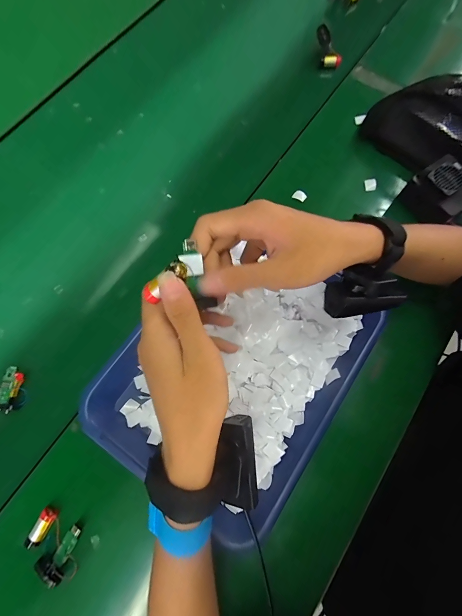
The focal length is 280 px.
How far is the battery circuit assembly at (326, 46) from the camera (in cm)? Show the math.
Edge pixels: (325, 24), (332, 69)
Real span ≈ 8.0 cm
Apparent span = √((332 − 325)² + (69 − 24)²) = 46 px
Depth = focal length × real span ÷ apparent span = 280 × 8.0 ÷ 46 = 48.7 cm
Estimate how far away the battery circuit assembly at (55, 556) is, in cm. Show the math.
Edge pixels: (51, 506), (51, 588)
Real span ≈ 9.0 cm
Apparent span = 588 − 506 = 82 px
Depth = focal length × real span ÷ apparent span = 280 × 9.0 ÷ 82 = 30.7 cm
